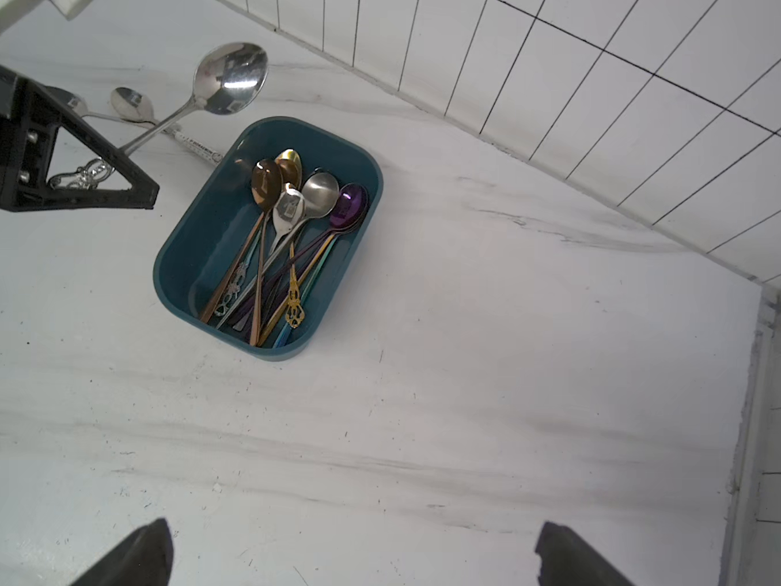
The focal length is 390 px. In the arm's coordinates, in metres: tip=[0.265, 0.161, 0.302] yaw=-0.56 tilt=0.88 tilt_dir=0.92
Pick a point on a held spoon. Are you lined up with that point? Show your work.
Held spoon: pixel (231, 76)
Where the gripper would land if lowered vertically: (322, 517)
Offset right in the image ≈ -0.078 m
Offset up in the image ≈ 0.260 m
Image right, in the arm's axes = (cos(yaw), sin(yaw)) = (cos(-0.56), sin(-0.56)) = (0.847, -0.531)
Image up, in the arm's axes = (-sin(yaw), cos(yaw)) = (0.531, 0.847)
Move = offset right × image right + offset up × image up = -0.078 × (0.847, -0.531) + 0.260 × (0.531, 0.847) = (0.072, 0.262) m
Target = tip + move = (0.265, 0.161) + (0.072, 0.262) = (0.337, 0.423) m
Length of the move = √(0.072² + 0.262²) = 0.272 m
Lined up (within 0.02 m)? 0.272 ≥ 0.02, so no
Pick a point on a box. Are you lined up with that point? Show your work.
Box: pixel (204, 233)
Where the gripper would land if lowered vertically: (322, 517)
Offset right in the image ≈ -0.135 m
Offset up in the image ≈ 0.254 m
Image right, in the arm's axes = (cos(yaw), sin(yaw)) = (cos(-0.56), sin(-0.56)) = (0.847, -0.531)
Image up, in the arm's axes = (-sin(yaw), cos(yaw)) = (0.531, 0.847)
Move = offset right × image right + offset up × image up = -0.135 × (0.847, -0.531) + 0.254 × (0.531, 0.847) = (0.021, 0.287) m
Target = tip + move = (0.265, 0.161) + (0.021, 0.287) = (0.286, 0.448) m
Length of the move = √(0.021² + 0.287²) = 0.288 m
Lined up (within 0.02 m)? 0.288 ≥ 0.02, so no
